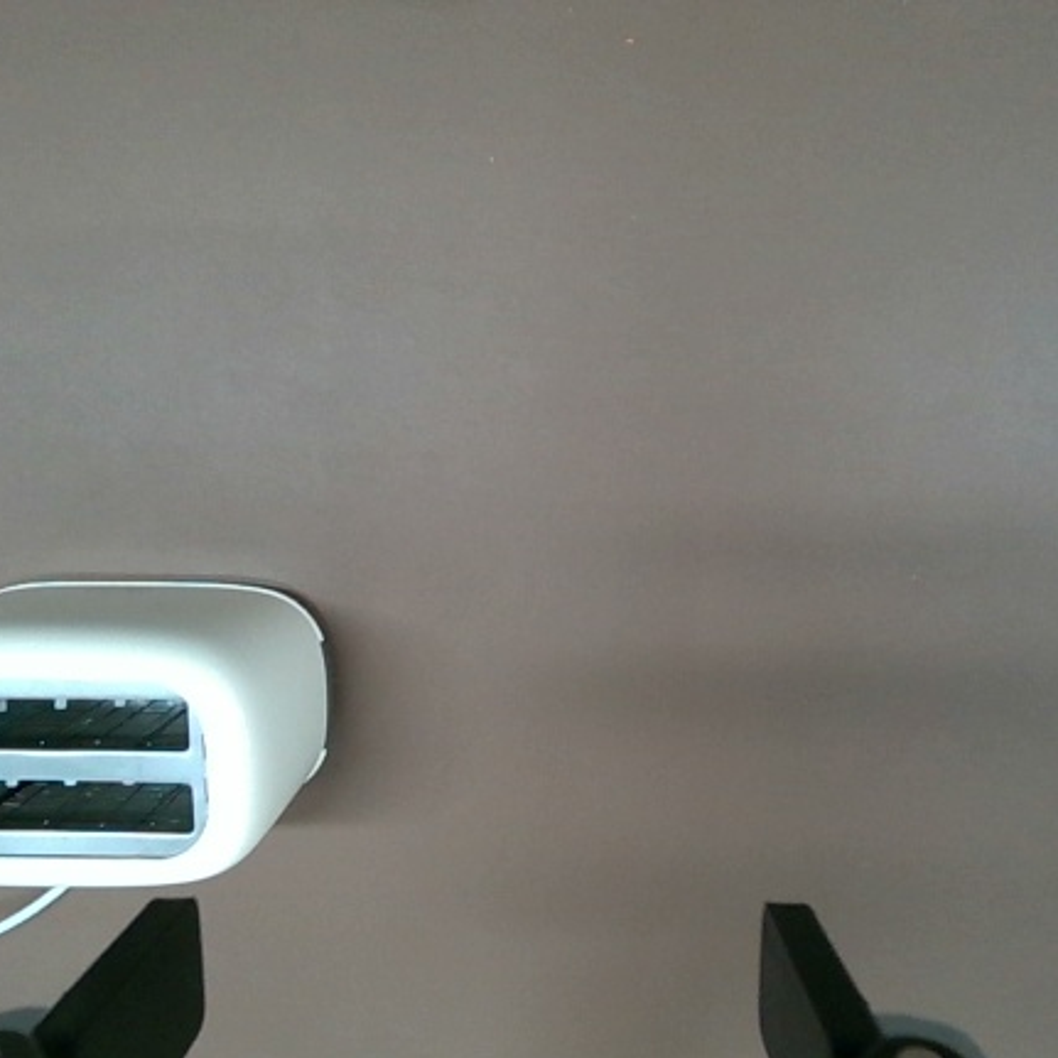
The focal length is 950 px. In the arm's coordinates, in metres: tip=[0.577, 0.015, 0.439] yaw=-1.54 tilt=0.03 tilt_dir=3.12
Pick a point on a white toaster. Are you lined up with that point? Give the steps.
White toaster: pixel (65, 722)
Going straight down, the gripper lands at: (526, 616)
Offset right in the picture ≈ -0.246 m
Offset up in the picture ≈ -0.037 m
Picture right, in the arm's axes = (cos(yaw), sin(yaw)) = (cos(-1.54), sin(-1.54)) = (0.031, -1.000)
Picture up, in the arm's axes = (-sin(yaw), cos(yaw)) = (1.000, 0.031)
Move = offset right × picture right + offset up × picture up = -0.246 × (0.031, -1.000) + (-0.037) × (1.000, 0.031) = (-0.045, 0.245) m
Goal = tip + move = (0.577, 0.015) + (-0.045, 0.245) = (0.532, 0.260) m
Distance to move = √((-0.045)² + 0.245²) = 0.249 m
Lined up (within 0.02 m)? 0.249 ≥ 0.02, so no
